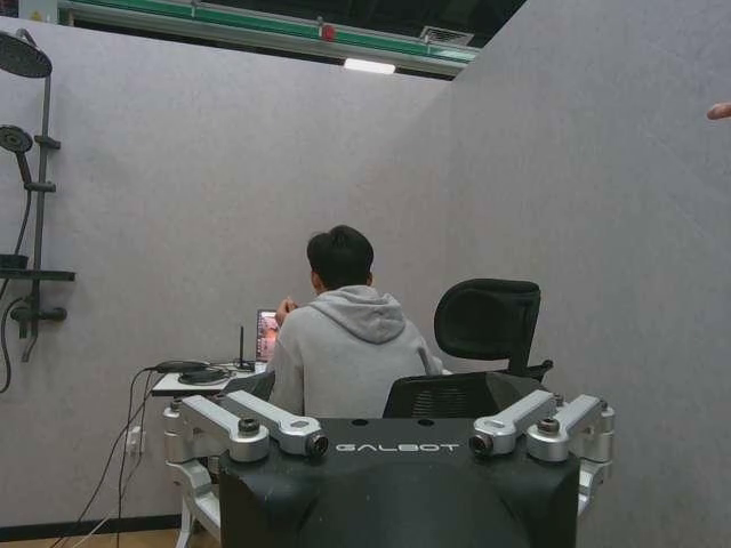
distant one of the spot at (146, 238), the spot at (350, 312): The spot at (146, 238).
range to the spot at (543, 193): 1.3 m.
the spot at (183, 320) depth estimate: 1.7 m.
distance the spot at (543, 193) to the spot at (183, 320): 1.5 m.
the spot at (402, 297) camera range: 1.9 m.
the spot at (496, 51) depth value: 1.6 m.
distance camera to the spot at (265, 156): 1.8 m.
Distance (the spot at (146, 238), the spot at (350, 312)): 1.2 m.
